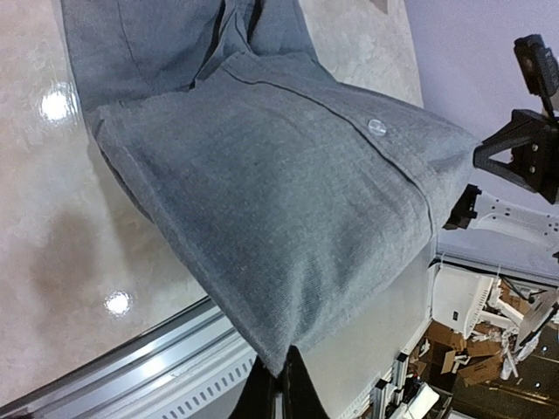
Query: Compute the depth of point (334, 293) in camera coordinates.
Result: 11 cm
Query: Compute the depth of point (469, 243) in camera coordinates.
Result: 69 cm
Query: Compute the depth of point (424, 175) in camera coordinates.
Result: 15 cm
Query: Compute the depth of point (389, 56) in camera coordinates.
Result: 49 cm
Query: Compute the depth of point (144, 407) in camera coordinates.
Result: 25 cm
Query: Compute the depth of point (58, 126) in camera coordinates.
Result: 19 cm
